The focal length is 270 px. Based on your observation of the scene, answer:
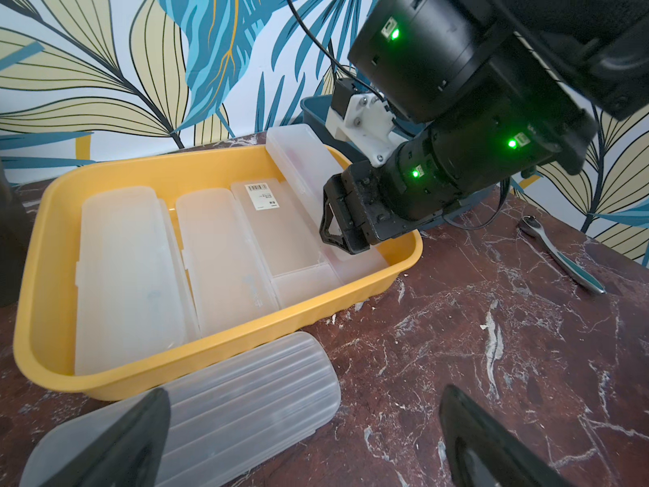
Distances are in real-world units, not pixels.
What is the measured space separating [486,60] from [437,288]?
27.2 centimetres

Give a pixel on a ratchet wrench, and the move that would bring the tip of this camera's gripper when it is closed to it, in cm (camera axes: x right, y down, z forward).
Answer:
[560,257], offset (37.1, -3.0, 35.9)

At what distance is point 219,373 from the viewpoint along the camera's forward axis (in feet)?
0.74

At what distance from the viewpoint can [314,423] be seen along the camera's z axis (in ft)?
0.70

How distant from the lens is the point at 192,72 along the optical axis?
45.5 cm

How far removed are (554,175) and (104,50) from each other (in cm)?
81.3

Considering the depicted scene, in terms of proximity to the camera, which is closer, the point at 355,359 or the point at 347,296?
the point at 347,296

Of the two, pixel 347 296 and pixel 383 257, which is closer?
pixel 347 296

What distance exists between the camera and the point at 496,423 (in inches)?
3.10

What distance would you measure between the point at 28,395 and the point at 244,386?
0.555 ft

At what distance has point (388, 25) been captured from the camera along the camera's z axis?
0.458 feet

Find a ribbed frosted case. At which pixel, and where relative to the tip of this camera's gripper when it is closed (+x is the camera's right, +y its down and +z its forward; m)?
[243,405], offset (-0.058, 0.072, 0.120)

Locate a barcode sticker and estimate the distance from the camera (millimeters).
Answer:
(260, 196), 370 millimeters

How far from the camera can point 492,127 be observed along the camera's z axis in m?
0.16

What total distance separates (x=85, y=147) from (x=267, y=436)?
477 mm

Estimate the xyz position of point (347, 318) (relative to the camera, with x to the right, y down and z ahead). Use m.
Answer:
(0.025, 0.078, 0.308)

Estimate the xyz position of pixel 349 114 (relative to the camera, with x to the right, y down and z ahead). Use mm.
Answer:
(22, -110, 250)

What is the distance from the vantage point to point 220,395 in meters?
0.22

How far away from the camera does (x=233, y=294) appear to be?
0.26 m

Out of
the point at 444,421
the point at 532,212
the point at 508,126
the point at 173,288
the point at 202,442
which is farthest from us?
the point at 532,212
